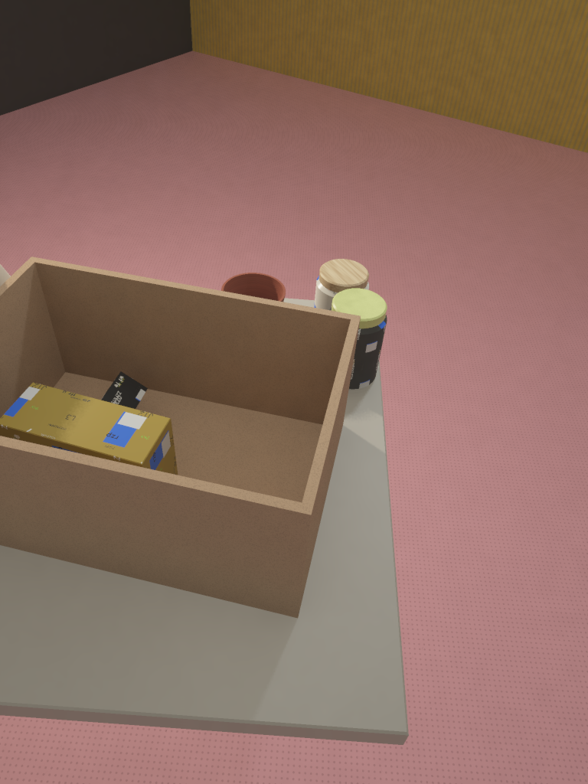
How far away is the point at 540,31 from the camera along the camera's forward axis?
327.4cm

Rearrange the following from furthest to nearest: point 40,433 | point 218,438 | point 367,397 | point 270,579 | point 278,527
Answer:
point 367,397
point 218,438
point 40,433
point 270,579
point 278,527

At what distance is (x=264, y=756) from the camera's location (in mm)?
1181

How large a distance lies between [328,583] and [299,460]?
6.15 inches

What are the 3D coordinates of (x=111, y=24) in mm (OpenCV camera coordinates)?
(-1145, -2303, 3794)

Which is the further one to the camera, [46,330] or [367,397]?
[367,397]

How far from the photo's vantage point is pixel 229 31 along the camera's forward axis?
4.243 m

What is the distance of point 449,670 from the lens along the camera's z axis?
4.335 feet

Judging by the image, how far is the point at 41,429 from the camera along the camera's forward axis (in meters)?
0.591

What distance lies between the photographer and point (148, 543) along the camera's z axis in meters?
0.543

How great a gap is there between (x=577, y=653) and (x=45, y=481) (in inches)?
51.56

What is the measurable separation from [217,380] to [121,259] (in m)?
1.855

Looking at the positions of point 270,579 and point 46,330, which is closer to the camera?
point 270,579

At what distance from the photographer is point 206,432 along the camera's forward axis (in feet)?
2.407

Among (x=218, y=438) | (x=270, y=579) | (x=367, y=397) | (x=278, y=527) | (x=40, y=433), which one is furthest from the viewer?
(x=367, y=397)

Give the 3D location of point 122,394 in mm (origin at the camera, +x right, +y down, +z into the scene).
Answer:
(-199, 3, 703)

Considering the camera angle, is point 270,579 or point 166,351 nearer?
point 270,579

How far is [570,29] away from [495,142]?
63.3 cm

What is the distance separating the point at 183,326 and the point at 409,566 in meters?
1.036

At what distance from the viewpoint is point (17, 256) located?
7.849 feet

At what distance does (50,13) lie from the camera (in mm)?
3420

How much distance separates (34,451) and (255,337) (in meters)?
0.279

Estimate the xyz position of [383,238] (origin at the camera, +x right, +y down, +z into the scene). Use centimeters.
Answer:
(39.5, -67.4, 265.4)
